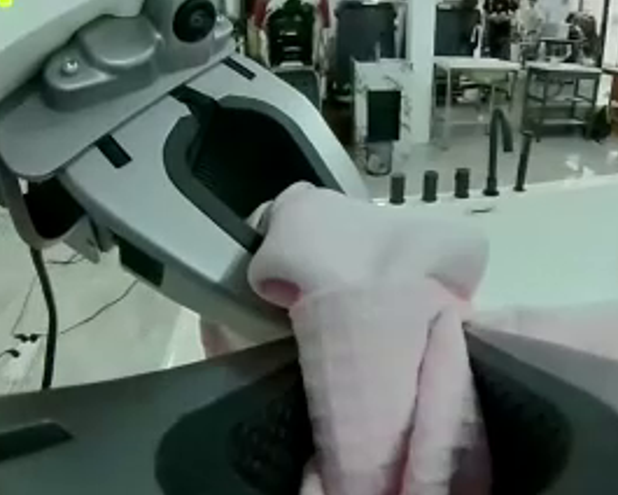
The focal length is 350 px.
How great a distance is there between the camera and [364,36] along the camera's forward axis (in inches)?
112.82

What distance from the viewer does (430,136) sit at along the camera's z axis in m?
3.227

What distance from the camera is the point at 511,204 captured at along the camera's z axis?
37.85 inches

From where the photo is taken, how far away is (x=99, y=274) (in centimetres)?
191.3

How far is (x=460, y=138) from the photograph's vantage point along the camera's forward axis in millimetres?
3162

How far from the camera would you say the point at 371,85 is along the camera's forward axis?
249.1 cm

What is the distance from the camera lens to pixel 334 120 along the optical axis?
3278 millimetres

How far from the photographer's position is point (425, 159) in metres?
2.851

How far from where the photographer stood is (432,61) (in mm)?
2702
